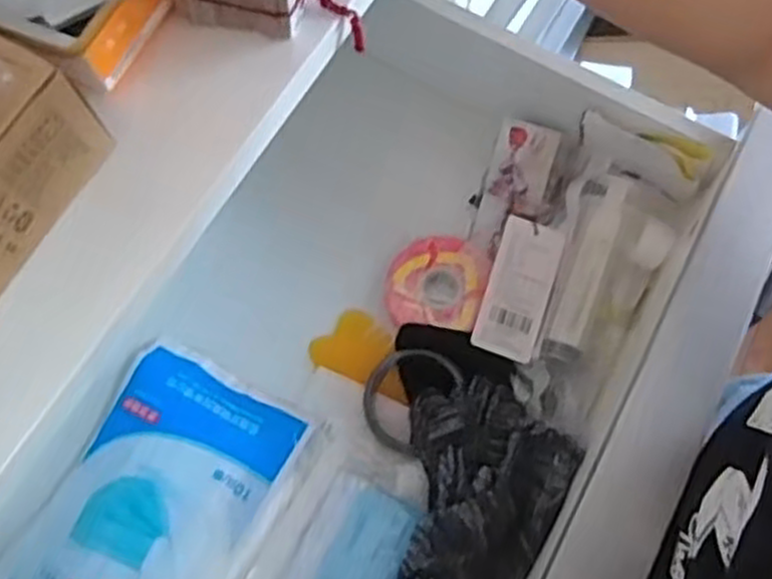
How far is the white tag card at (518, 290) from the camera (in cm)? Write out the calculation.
Opposite edges: (539, 224), (500, 357)
Physical span ≈ 9.9 cm
Span in pixels = √((539 − 500)² + (357 − 224)²) = 139 px
Focal length ≈ 790 px
Distance = focal length × physical span ÷ span in pixels = 790 × 9.9 ÷ 139 = 56.3 cm
